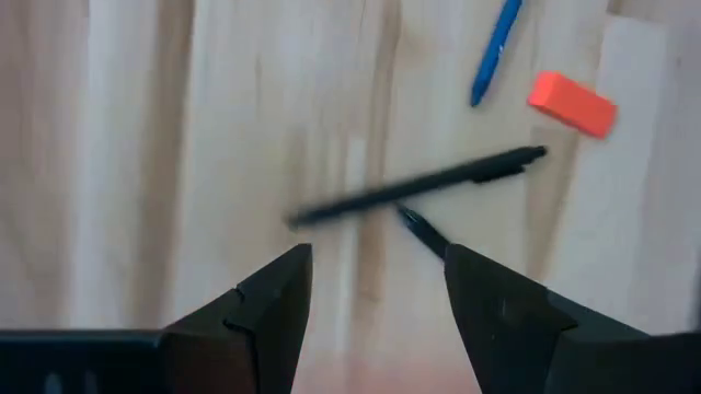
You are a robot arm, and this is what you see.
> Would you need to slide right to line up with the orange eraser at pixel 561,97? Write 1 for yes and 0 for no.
1
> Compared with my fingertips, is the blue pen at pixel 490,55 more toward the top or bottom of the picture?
top
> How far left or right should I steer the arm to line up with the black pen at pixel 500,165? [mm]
70 right
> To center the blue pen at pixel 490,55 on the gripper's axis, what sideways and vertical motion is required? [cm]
6.3 right, 6.4 up
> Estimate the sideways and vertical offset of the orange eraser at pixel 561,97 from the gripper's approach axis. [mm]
105 right, 42 up
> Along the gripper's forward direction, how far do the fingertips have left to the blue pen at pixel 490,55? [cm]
10.7
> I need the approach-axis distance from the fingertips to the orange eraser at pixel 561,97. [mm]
106
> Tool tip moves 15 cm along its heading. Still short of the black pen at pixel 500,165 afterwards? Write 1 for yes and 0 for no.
0
